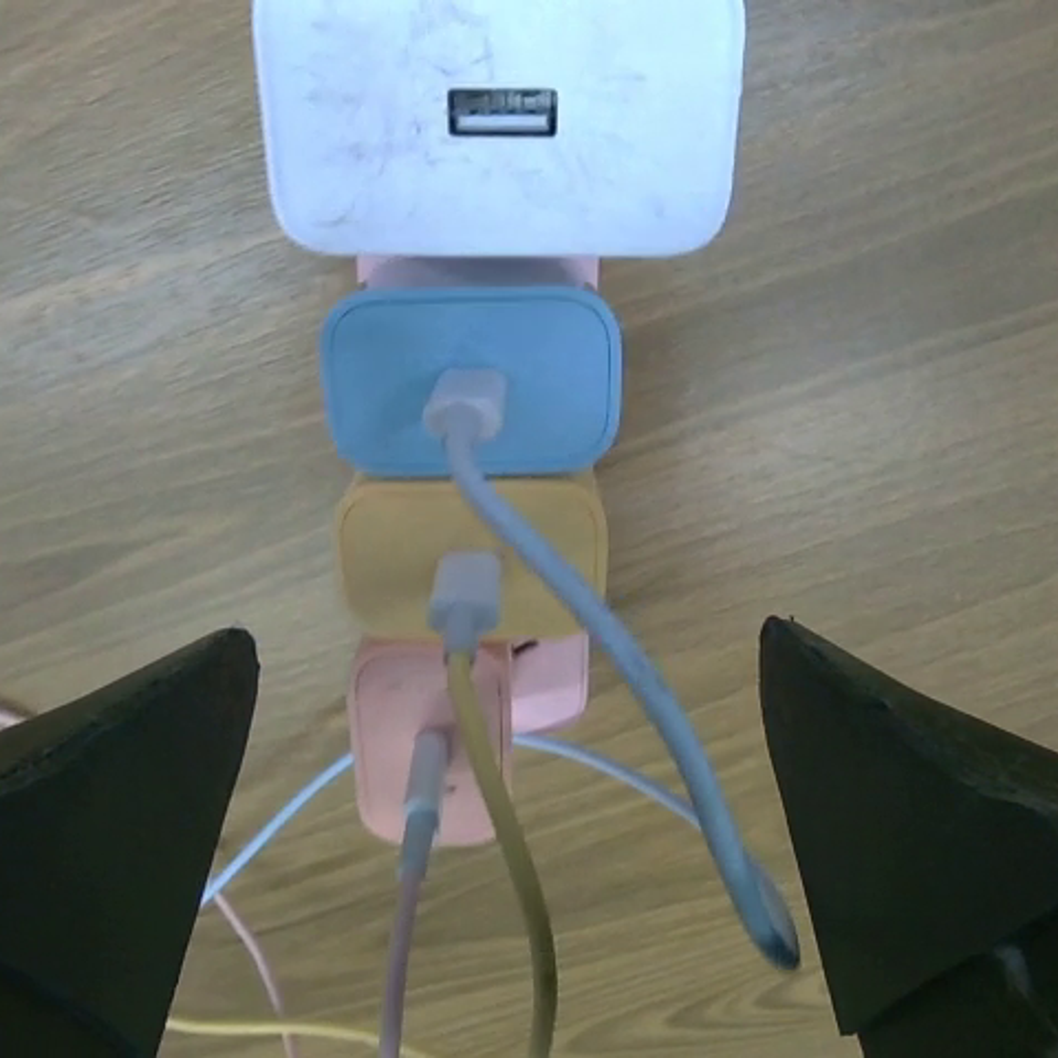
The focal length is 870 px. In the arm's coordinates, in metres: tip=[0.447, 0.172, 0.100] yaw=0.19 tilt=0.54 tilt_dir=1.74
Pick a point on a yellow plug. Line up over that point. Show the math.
Yellow plug: pixel (395, 527)
Going straight down, the gripper lands at: (505, 632)
Gap right in the picture ≈ -0.019 m
Gap up in the picture ≈ 0.020 m
Picture right, in the arm's axes = (cos(yaw), sin(yaw)) = (cos(0.19), sin(0.19)) = (0.982, 0.189)
Picture up, in the arm's axes = (-sin(yaw), cos(yaw)) = (-0.189, 0.982)
Move = gap right · picture right + gap up · picture up = -0.019 · (0.982, 0.189) + 0.020 · (-0.189, 0.982) = (-0.022, 0.016) m
Goal = tip + move = (0.447, 0.172) + (-0.022, 0.016) = (0.425, 0.188) m
Distance to move = √((-0.022)² + 0.016²) = 0.027 m
Already lined up (within 0.02 m)? 0.027 ≥ 0.02, so no
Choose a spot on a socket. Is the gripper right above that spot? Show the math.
Socket: pixel (554, 340)
Going straight down, the gripper lands at: (505, 632)
Gap right in the picture ≈ 0.009 m
Gap up in the picture ≈ 0.050 m
Picture right, in the arm's axes = (cos(yaw), sin(yaw)) = (cos(0.19), sin(0.19)) = (0.982, 0.189)
Picture up, in the arm's axes = (-sin(yaw), cos(yaw)) = (-0.189, 0.982)
Move = gap right · picture right + gap up · picture up = 0.009 · (0.982, 0.189) + 0.050 · (-0.189, 0.982) = (-0.001, 0.051) m
Goal = tip + move = (0.447, 0.172) + (-0.001, 0.051) = (0.446, 0.223) m
Distance to move = √((-0.001)² + 0.051²) = 0.051 m
Lined up (within 0.02 m)? 0.051 ≥ 0.02, so no
